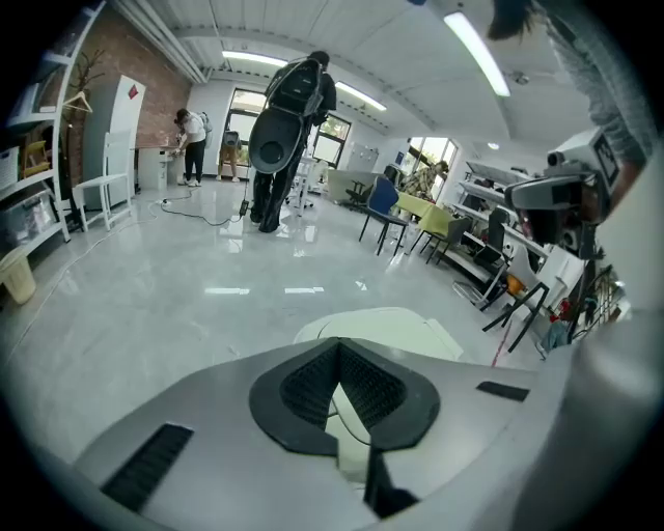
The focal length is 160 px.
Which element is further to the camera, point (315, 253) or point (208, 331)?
point (315, 253)

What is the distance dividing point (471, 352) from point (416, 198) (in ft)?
6.137

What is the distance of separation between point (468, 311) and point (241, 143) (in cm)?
547.4

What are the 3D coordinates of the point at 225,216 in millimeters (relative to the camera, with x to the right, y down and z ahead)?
(-1174, -518, 1434)

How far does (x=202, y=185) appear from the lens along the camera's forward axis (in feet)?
7.699

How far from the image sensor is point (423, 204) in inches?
71.78

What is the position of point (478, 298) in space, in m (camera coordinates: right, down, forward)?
(1.905, 0.447, 1.657)

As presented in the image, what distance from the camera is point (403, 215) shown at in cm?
220.8

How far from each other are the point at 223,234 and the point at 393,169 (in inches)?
216.61

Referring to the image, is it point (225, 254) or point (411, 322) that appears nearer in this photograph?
point (411, 322)

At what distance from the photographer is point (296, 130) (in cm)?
93.8

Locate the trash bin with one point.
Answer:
[390,327]

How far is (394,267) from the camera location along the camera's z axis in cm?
162.9

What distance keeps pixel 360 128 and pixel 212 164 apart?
170.83 inches

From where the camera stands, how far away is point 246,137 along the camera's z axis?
313.7 cm

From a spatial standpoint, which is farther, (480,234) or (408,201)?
(480,234)

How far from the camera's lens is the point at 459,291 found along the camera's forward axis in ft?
5.436

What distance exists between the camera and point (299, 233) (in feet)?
5.232
